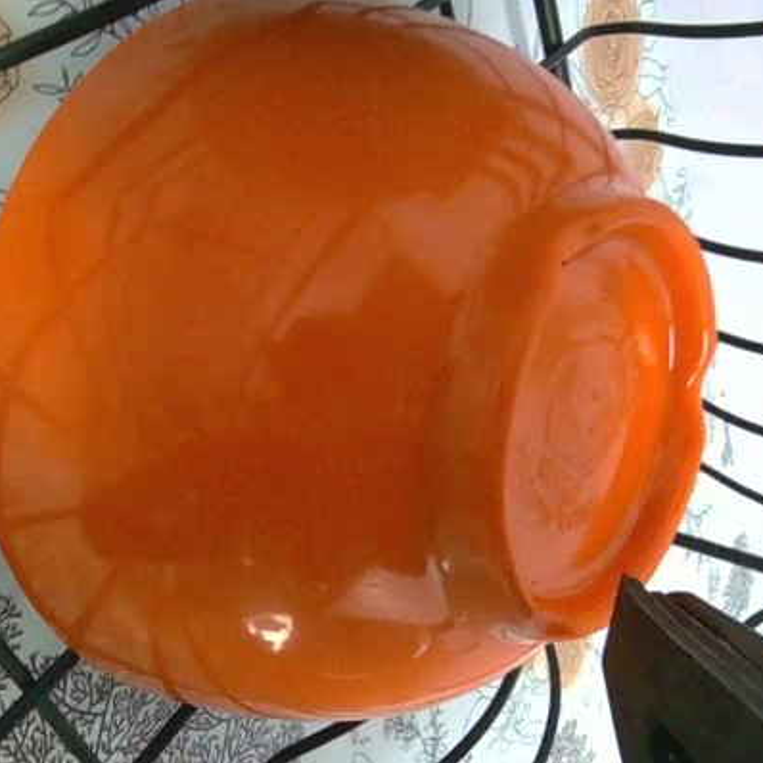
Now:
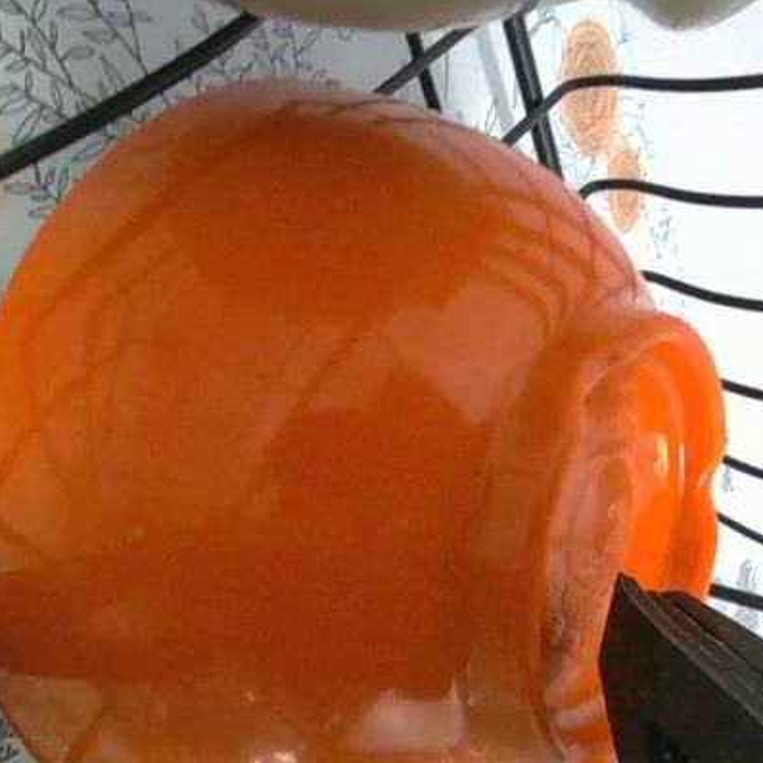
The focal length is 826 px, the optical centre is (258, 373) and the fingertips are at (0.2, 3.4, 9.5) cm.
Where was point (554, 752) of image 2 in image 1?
[525, 612]
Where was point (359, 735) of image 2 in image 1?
[347, 604]
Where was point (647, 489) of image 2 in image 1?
[629, 377]
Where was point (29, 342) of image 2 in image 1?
[54, 218]
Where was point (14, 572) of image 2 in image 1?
[34, 439]
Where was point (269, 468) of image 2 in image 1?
[269, 348]
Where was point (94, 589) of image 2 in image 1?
[107, 462]
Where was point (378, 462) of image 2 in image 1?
[368, 344]
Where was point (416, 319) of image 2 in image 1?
[419, 205]
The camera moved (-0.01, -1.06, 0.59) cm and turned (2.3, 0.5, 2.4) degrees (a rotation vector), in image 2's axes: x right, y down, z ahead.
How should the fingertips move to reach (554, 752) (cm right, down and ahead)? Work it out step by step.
In image 1: (525, 612)
Lens distortion: small
With the camera's turn undone = (525, 612) rotated by (-2.3, -0.5, -2.4) degrees = (531, 636)
Disparity in y = 636 − 752 = -116 px
Pixels from centre = 636 − 373 = 263 px
Depth = (focal length × move down − pixels from centre × move ahead) / disparity = (826 × (-1.06) − 263 × 0.59) / (-116) = (-875.56 − 155.17) / (-116) = -1030.73 / (-116) = 8.9 cm
Right of the camera = (x − centre x) × depth / focal length = (554 − 258) × 8.9 / 826 = 3.2 cm
Down from the camera = (y − centre y) × depth / focal length = (752 − 373) × 8.9 / 826 = 4.1 cm
Offset = (right, down, depth) − fingertips = (3.2, 4.1, 8.9) − (0.2, 3.4, 9.5) = (3.0, 0.7, -0.6) cm
Is that point where the fingertips would close? maybe
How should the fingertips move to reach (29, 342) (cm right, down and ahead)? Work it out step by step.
In image 1: (54, 218)
Lens distortion: small
With the camera's turn undone = (54, 218) rotated by (-2.3, -0.5, -2.4) degrees = (42, 261)
Disparity in y = 261 − 342 = -81 px
Pixels from centre = 261 − 373 = -112 px
Depth = (focal length × move down − pixels from centre × move ahead) / disparity = (826 × (-1.06) − (-112) × 0.59) / (-81) = (-875.56 − (-66.08)) / (-81) = -809.48 / (-81) = 10.0 cm
Right of the camera = (x − centre x) × depth / focal length = (29 − 258) × 10.0 / 826 = -2.8 cm
Down from the camera = (y − centre y) × depth / focal length = (342 − 373) × 10.0 / 826 = -0.4 cm
Offset = (right, down, depth) − fingertips = (-2.8, -0.4, 10.0) − (0.2, 3.4, 9.5) = (-3.0, -3.8, 0.5) cm
Is that point where the fingertips would close? no
